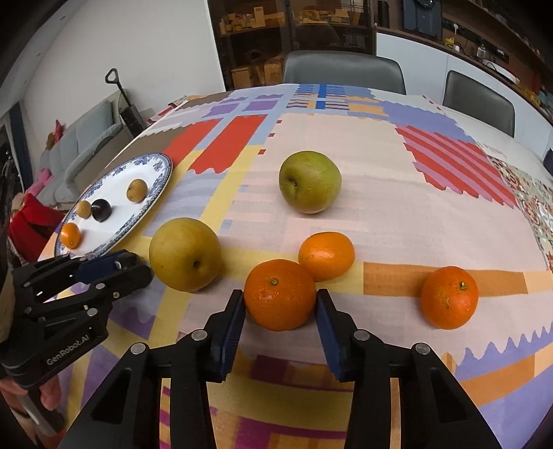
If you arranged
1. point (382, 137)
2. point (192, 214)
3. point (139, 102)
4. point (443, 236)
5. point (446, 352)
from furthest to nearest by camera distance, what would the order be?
1. point (139, 102)
2. point (382, 137)
3. point (192, 214)
4. point (443, 236)
5. point (446, 352)

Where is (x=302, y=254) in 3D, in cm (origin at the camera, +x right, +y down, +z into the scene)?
(1.3, 1.0, 12.7)

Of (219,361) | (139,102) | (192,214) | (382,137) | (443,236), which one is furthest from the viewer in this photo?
(139,102)

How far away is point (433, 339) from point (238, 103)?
0.513m

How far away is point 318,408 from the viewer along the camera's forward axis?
0.089m

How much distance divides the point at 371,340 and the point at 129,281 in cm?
15.8

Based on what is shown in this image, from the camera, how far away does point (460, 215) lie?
0.156 meters

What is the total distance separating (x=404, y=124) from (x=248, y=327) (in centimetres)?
37.7

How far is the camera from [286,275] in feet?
0.350

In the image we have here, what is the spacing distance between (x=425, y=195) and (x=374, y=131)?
0.473 ft

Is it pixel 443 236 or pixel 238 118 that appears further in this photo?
pixel 238 118

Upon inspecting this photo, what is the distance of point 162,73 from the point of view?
113.1 centimetres

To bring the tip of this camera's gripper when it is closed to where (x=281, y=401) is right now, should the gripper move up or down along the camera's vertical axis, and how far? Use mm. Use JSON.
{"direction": "down", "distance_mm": 55}

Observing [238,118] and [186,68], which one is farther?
[186,68]

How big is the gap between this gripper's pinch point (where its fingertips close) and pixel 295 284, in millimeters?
29

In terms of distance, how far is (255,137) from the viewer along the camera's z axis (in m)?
0.273

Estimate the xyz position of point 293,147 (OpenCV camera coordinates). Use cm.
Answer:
(1.7, -11.1, 24.4)

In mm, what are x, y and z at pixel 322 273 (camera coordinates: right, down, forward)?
(25, 20, 121)

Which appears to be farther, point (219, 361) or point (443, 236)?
point (443, 236)

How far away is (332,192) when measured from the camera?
0.486ft

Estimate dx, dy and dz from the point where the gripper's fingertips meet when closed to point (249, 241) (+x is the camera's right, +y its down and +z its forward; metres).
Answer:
(-0.025, -0.034, 0.033)

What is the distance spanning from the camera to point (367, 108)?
330 mm

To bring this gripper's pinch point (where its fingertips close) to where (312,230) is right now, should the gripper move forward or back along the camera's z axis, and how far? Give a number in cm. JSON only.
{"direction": "forward", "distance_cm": 3.4}

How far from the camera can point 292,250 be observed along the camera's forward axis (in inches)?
6.06

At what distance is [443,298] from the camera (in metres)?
0.090

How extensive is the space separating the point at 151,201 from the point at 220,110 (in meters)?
0.303

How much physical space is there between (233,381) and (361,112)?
41.2cm
